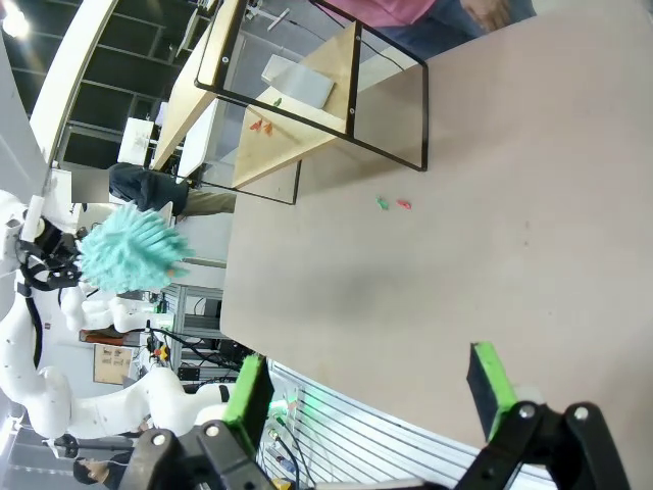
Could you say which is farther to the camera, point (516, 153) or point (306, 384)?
point (306, 384)

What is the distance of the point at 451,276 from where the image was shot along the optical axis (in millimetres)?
482

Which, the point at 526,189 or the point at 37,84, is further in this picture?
the point at 37,84

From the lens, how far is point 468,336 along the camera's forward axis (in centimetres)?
44.4

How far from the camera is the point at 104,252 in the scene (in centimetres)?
41.7

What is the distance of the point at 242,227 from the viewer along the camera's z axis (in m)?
1.099

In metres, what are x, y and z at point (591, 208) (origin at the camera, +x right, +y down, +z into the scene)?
(0.291, -0.047, 0.330)

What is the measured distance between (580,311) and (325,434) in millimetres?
711

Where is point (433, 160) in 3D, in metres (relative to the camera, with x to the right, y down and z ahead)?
(0.162, -0.140, 0.538)

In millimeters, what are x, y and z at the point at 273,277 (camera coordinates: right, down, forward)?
(-131, 62, 888)

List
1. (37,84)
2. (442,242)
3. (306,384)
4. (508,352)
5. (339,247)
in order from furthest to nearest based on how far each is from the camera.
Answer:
1. (37,84)
2. (306,384)
3. (339,247)
4. (442,242)
5. (508,352)

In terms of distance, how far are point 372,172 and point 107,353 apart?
281.2 centimetres

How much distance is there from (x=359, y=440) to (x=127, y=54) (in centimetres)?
575.3

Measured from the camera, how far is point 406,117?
597 millimetres

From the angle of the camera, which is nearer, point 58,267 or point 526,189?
point 526,189

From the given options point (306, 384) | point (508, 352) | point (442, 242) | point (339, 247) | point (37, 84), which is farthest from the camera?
point (37, 84)

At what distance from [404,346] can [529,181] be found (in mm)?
294

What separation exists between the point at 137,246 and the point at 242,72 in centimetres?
226.4

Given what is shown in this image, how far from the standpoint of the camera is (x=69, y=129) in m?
4.125

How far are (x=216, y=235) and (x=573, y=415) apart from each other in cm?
398.8

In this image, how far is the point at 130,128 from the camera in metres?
3.821

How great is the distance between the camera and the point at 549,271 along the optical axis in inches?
14.41

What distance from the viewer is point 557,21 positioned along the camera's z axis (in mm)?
363
